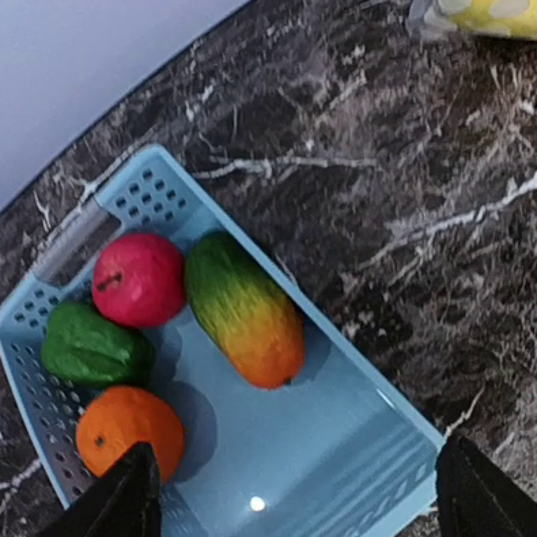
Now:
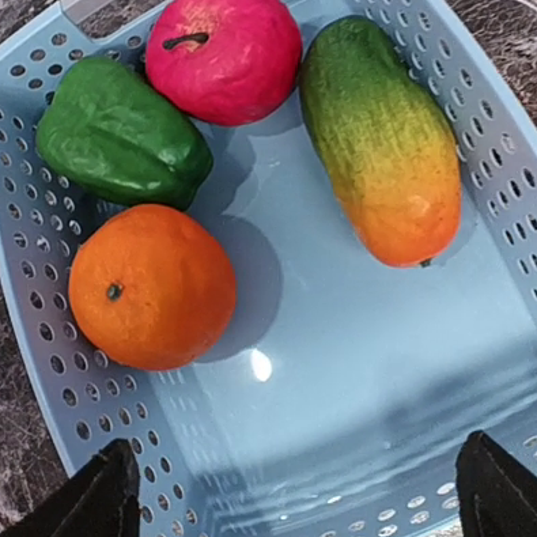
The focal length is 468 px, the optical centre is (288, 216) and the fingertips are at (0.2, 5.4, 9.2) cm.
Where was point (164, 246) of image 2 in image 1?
[122, 409]
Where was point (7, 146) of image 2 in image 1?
[25, 367]
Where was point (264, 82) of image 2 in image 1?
[161, 295]
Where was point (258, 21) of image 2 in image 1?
[144, 260]
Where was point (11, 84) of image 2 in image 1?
[18, 327]
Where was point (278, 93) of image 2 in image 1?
[176, 298]
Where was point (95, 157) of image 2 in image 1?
[77, 364]
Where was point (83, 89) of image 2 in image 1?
[60, 324]
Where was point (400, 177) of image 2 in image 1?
[242, 334]
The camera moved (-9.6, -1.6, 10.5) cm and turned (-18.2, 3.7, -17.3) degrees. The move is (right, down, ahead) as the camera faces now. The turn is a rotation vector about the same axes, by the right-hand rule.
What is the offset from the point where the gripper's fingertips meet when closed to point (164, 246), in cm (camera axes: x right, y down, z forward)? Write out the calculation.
In image 1: (122, 409)
Lens distortion: too large to triangulate
Depth ≈ 17.8 cm
Right of the camera = (x - centre x) · depth / focal length = (164 - 288) · 17.8 / 468 = -4.7 cm
Down from the camera = (y - centre y) · depth / focal length = (246 - 216) · 17.8 / 468 = 1.1 cm
From the fingertips = (right, down, depth) - fingertips = (-4.7, 1.1, 17.8) - (0.2, 5.4, 9.2) = (-4.9, -4.3, 8.6) cm
Would the fingertips close on that exact spot? no
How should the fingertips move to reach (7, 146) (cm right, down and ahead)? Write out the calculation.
In image 1: (25, 367)
Lens distortion: too large to triangulate
Depth ≈ 20.5 cm
Right of the camera ≈ -14.2 cm
Down from the camera ≈ -3.6 cm
From the fingertips = (right, down, depth) - fingertips = (-14.2, -3.6, 20.5) - (0.2, 5.4, 9.2) = (-14.4, -9.0, 11.3) cm
Would the fingertips close on that exact spot? no
